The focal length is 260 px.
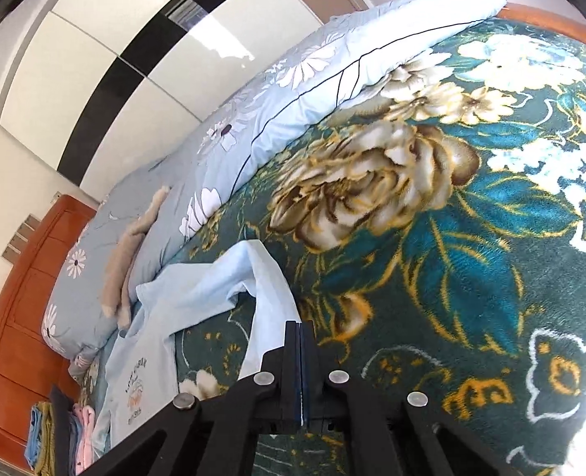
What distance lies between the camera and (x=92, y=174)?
1497 mm

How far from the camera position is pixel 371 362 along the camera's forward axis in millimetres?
131

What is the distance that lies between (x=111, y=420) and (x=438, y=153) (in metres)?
0.71

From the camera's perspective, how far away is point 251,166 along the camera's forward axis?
37.5 cm

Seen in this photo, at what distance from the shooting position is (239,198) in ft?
1.26

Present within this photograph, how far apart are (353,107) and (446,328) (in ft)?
1.00

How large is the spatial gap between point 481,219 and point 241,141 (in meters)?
0.35

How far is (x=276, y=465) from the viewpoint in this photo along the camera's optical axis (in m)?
0.12

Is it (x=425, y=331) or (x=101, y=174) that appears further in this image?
(x=101, y=174)

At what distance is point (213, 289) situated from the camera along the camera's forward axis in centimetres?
25.1

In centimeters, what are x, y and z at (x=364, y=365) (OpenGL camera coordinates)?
(4.3, -7.5, -13.3)

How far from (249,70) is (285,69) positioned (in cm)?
90.5

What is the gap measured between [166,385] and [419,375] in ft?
1.00

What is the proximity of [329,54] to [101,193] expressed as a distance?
207.0cm

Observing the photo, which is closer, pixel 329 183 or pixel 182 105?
pixel 329 183

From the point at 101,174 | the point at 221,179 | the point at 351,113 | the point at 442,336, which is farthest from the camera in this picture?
the point at 101,174

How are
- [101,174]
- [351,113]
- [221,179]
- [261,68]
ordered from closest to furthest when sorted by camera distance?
[351,113] → [221,179] → [261,68] → [101,174]

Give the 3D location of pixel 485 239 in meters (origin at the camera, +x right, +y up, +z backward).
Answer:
(0.117, 0.002, -0.122)

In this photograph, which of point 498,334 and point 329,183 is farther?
point 329,183

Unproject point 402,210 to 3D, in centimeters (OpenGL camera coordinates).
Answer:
(8.1, 2.2, -17.7)

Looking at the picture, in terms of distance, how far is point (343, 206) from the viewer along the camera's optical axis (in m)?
0.22

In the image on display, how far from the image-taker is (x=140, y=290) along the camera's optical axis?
41.1 cm

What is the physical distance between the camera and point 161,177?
1.16m
